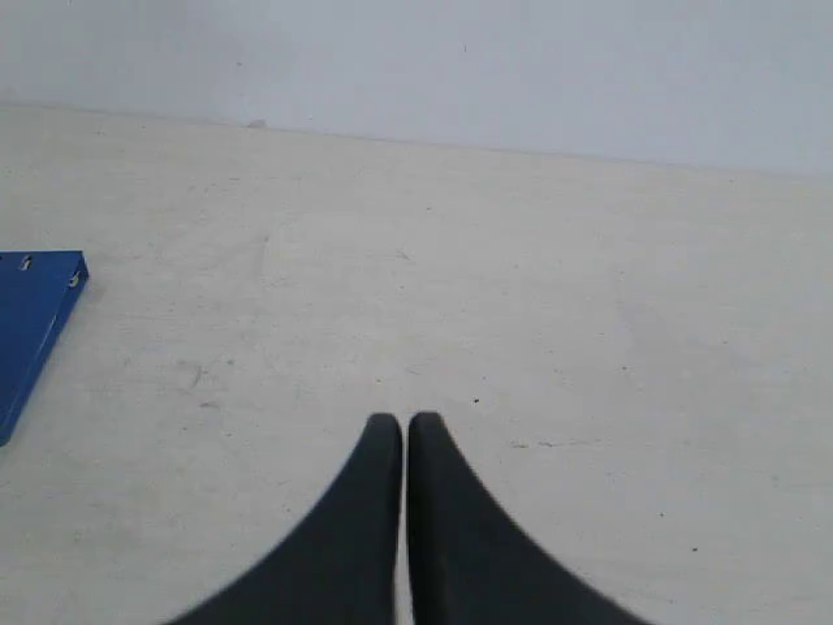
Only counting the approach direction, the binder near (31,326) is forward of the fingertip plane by 0.253 meters.
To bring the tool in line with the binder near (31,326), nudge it left.
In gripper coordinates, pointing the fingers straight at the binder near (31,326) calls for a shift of 0.224 meters to the left and 0.085 meters down.
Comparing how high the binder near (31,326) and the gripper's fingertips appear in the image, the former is higher.
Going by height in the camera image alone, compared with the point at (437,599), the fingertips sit higher.
